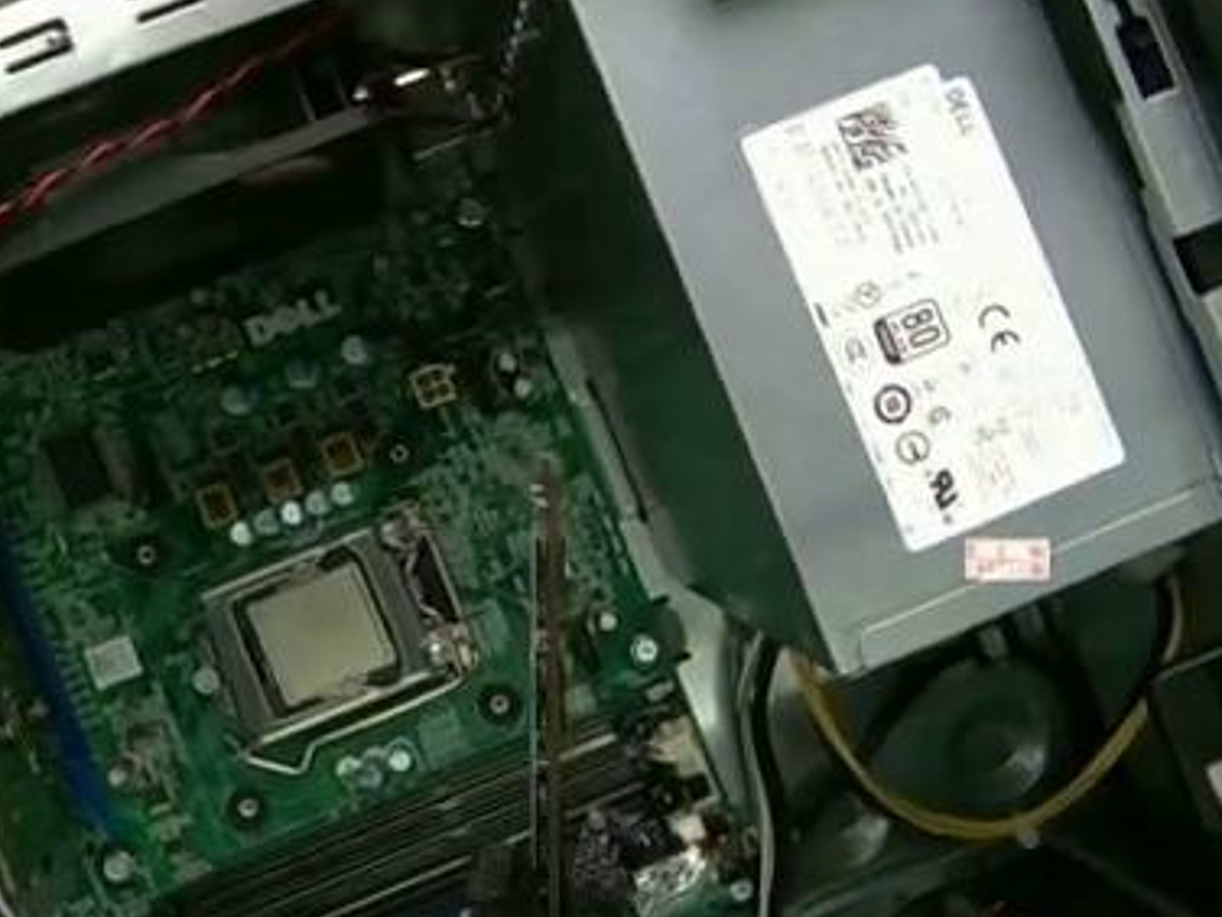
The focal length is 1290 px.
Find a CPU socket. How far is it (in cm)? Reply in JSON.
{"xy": [316, 632], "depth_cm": 35.3}
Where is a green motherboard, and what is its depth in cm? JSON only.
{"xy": [193, 557], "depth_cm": 35.6}
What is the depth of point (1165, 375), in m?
0.225
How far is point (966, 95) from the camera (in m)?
0.225
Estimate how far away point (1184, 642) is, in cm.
29.2
